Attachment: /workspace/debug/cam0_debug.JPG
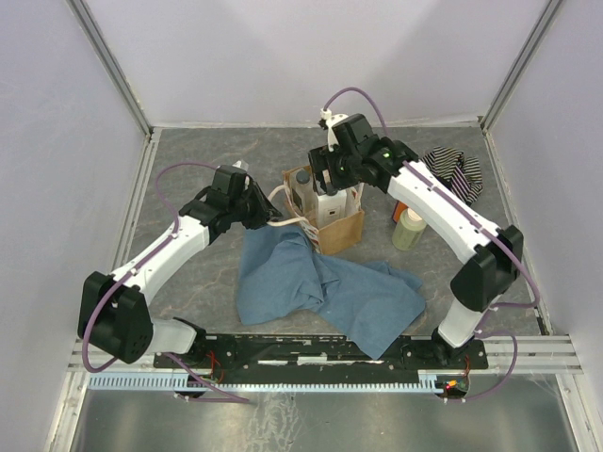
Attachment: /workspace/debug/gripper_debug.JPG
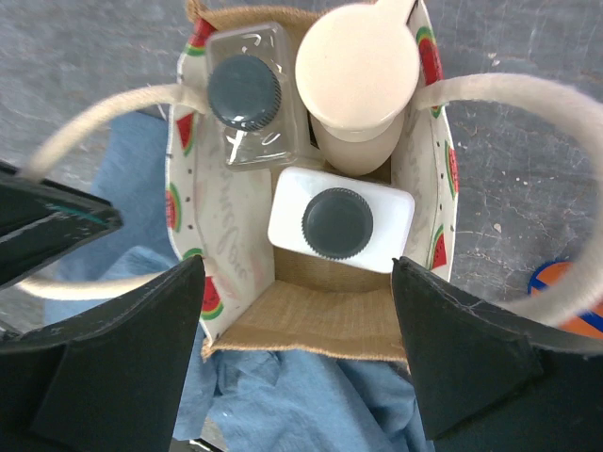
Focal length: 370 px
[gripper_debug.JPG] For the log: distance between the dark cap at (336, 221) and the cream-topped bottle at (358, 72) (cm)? 6.8
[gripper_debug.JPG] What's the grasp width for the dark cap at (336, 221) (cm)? 3.4
